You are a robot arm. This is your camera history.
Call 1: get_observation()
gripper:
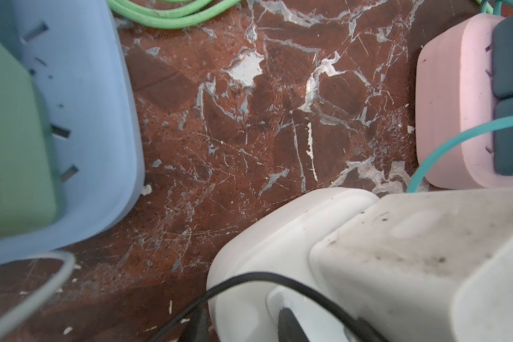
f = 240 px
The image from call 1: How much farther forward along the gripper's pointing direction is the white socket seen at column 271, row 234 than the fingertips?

The white socket seen at column 271, row 234 is 18 millimeters ahead.

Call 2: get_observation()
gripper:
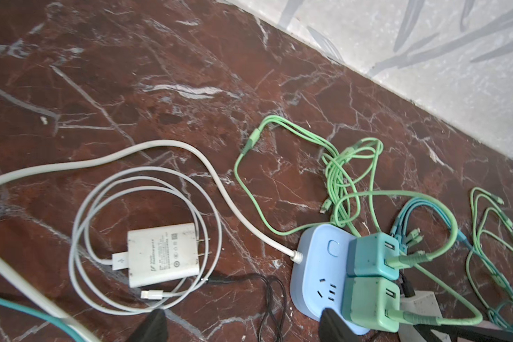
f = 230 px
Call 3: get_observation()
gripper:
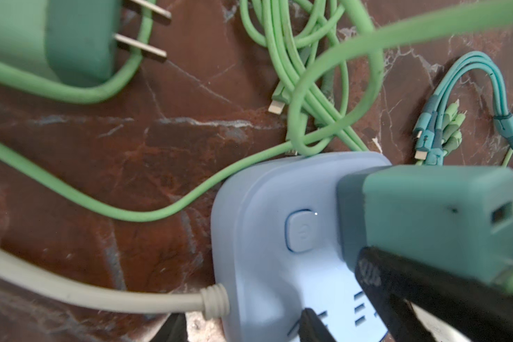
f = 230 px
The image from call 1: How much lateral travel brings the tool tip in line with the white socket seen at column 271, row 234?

Best guess: 13 millimeters to the right.

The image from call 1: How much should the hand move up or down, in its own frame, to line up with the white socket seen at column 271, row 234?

28 millimeters up in the wrist view.

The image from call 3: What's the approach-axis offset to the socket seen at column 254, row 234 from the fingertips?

About 7 millimeters, forward only.

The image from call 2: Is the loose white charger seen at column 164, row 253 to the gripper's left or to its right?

left

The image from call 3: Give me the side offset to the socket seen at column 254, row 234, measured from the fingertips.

Roughly 5 millimeters to the right.

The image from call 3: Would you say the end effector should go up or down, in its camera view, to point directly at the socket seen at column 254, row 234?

That's a move up.

